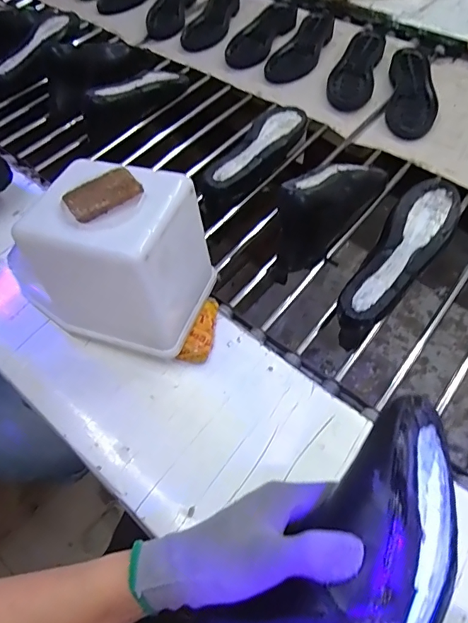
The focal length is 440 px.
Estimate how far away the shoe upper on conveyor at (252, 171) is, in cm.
74.2
